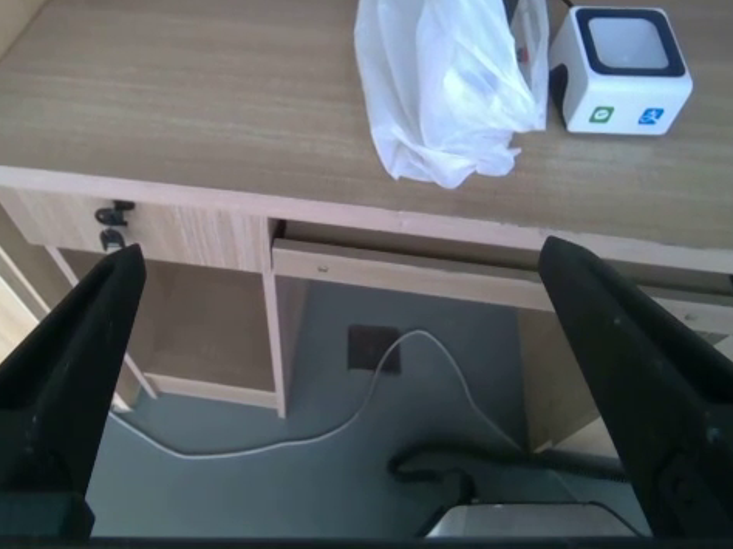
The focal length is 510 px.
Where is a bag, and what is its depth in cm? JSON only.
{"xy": [452, 76], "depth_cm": 36.2}
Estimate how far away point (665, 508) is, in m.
0.09
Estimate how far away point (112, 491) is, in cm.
94.0
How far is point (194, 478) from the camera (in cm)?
95.1
